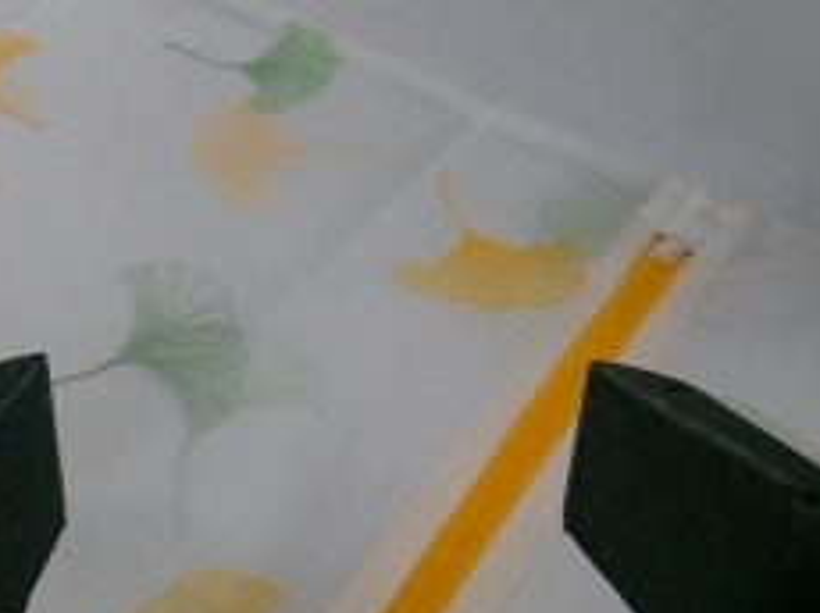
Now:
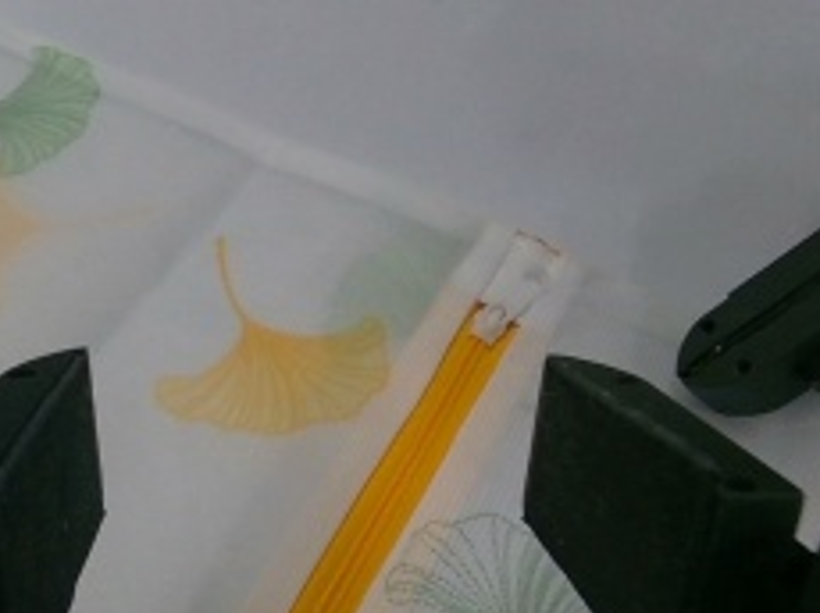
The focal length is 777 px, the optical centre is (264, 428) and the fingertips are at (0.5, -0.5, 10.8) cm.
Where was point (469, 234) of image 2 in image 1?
[650, 186]
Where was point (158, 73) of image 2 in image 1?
[385, 48]
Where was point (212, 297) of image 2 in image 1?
[437, 212]
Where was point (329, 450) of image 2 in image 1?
[534, 329]
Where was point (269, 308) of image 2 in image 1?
[484, 223]
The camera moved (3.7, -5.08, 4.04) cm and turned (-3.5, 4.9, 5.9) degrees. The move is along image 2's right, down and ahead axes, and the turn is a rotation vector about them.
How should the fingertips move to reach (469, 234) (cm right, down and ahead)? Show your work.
In image 1: (650, 186)
Lens distortion: small
Without the rotation = (650, 186) rotated by (3.5, -4.9, -5.9) degrees = (549, 108)
Disparity in y = 108 - 234 = -126 px
Pixels from centre = 108 - 428 = -320 px
Depth = (focal length * move down - pixels from centre * move ahead) / disparity = (777 * (-5.08) - (-320) * 4.04) / (-126) = (-3947.16 - (-1292.8)) / (-126) = -2654.36 / (-126) = 21.1 cm
Right of the camera = (x - centre x) * depth / focal length = (469 - 264) * 21.1 / 777 = 5.6 cm
Down from the camera = (y - centre y) * depth / focal length = (234 - 428) * 21.1 / 777 = -5.3 cm
Offset = (right, down, depth) - fingertips = (5.6, -5.3, 21.1) - (0.5, -0.5, 10.8) = (5.1, -4.8, 10.3) cm
If I closed now, would that point be between the fingertips? no
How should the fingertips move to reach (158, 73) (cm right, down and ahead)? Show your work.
In image 1: (385, 48)
Lens distortion: small
Without the rotation = (385, 48) rotated by (3.5, -4.9, -5.9) degrees = (278, -17)
Disparity in x = 278 - 158 = 120 px
Pixels from centre = 278 - 264 = 14 px
Depth = (focal length * move right - pixels from centre * move ahead) / disparity = (777 * 3.7 - 14 * 4.04) / 120 = (2874.9 - 56.56) / 120 = 2818.34 / 120 = 23.5 cm
Right of the camera = (x - centre x) * depth / focal length = (158 - 264) * 23.5 / 777 = -3.2 cm
Down from the camera = (y - centre y) * depth / focal length = (73 - 428) * 23.5 / 777 = -10.7 cm
Offset = (right, down, depth) - fingertips = (-3.2, -10.7, 23.5) - (0.5, -0.5, 10.8) = (-3.7, -10.2, 12.7) cm
If I closed now, would that point be between the fingertips? no
